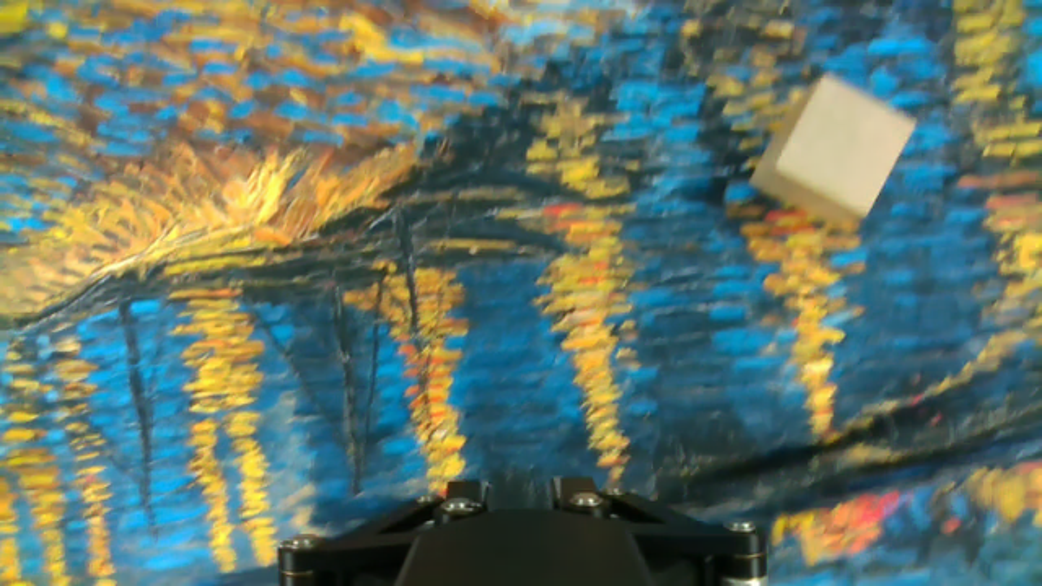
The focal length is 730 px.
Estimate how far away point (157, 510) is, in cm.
50.7
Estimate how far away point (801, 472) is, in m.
0.479
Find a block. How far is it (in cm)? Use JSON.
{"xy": [840, 137], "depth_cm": 42.1}
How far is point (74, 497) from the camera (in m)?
0.512
